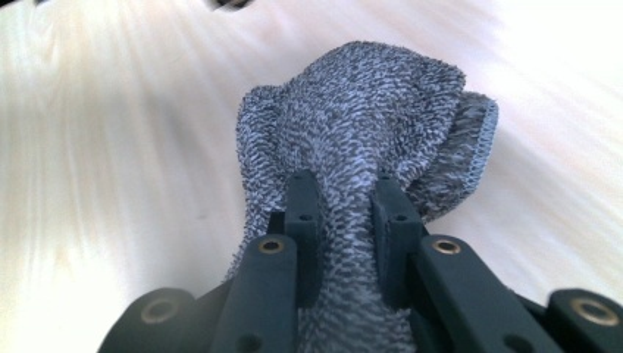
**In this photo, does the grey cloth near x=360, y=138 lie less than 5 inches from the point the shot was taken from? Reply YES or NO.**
YES

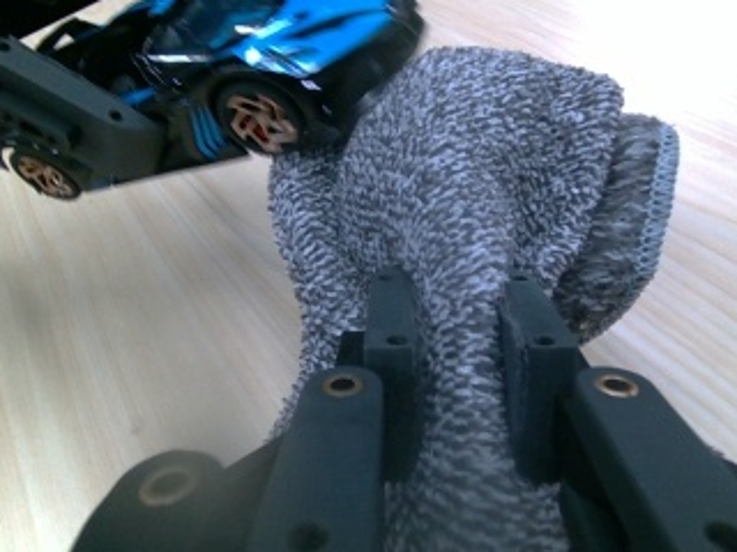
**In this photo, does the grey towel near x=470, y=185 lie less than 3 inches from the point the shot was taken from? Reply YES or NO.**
NO

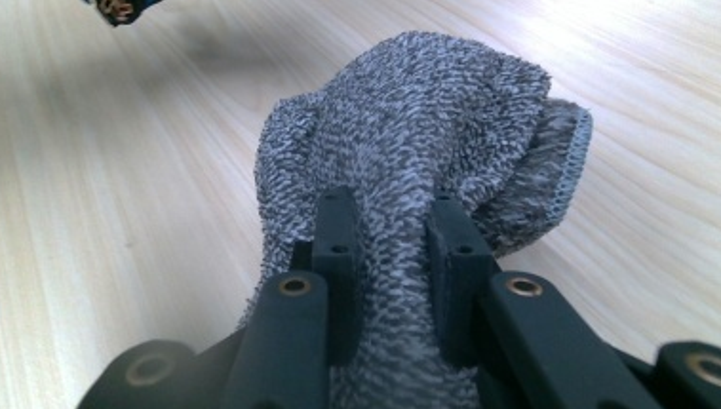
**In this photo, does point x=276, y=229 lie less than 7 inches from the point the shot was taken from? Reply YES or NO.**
YES

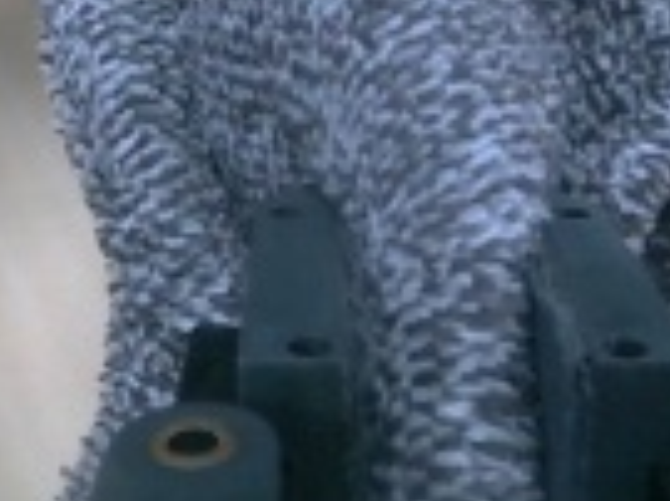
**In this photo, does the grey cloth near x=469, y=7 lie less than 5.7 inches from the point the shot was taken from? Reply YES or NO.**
YES

